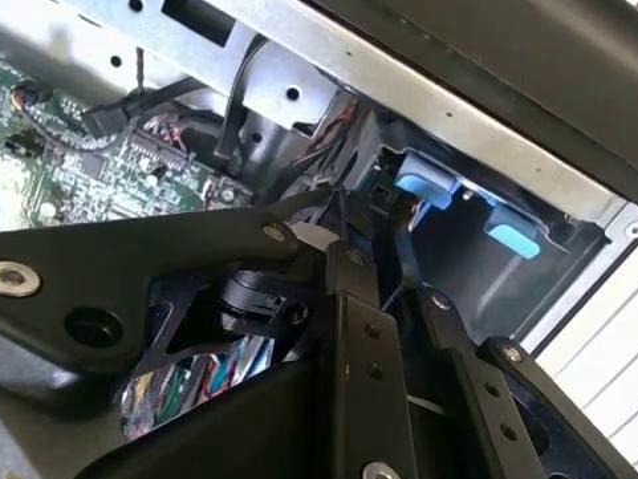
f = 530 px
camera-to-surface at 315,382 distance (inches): 3.3
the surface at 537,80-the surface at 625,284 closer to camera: surface at 537,80
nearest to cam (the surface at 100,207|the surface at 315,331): surface at 315,331
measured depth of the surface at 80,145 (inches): 11.5
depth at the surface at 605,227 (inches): 5.4
